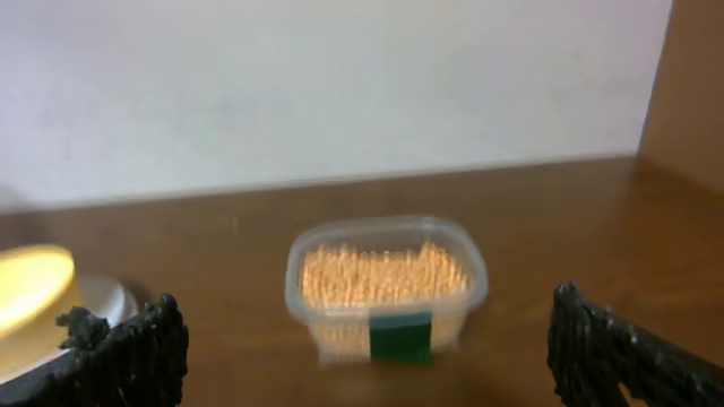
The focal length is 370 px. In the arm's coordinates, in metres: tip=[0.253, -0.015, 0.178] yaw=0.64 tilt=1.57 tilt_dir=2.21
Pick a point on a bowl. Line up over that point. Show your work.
Bowl: pixel (27, 282)
Spot straight below the gripper: below the image
Gap right in the image ~ -0.295 m
Gap up in the image ~ 0.181 m
Image right, in the arm's axes = (cos(yaw), sin(yaw)) = (cos(0.64), sin(0.64)) = (0.802, 0.597)
Image up, in the arm's axes = (-sin(yaw), cos(yaw)) = (-0.597, 0.802)
Move = gap right * image right + gap up * image up = -0.295 * (0.802, 0.597) + 0.181 * (-0.597, 0.802) = (-0.345, -0.031) m
Target = tip + move = (0.253, -0.015) + (-0.345, -0.031) = (-0.092, -0.046) m
Distance to move = sqrt((-0.345)**2 + (-0.031)**2) = 0.346 m
Lined up already (within 0.02 m)? 0.346 >= 0.02, so no
